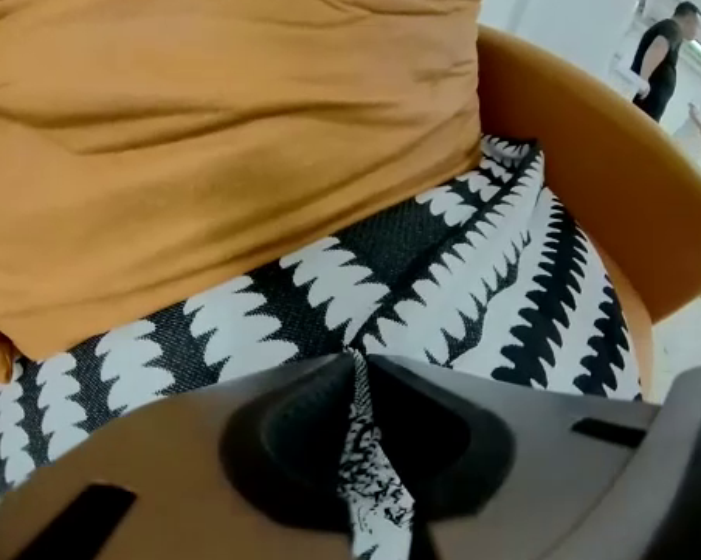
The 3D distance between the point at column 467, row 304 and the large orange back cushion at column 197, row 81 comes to 18.5 cm.
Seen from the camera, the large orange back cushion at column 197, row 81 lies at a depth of 6.4 cm.
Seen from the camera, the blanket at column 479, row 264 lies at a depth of 15.6 cm.
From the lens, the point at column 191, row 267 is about 11.3 cm away.
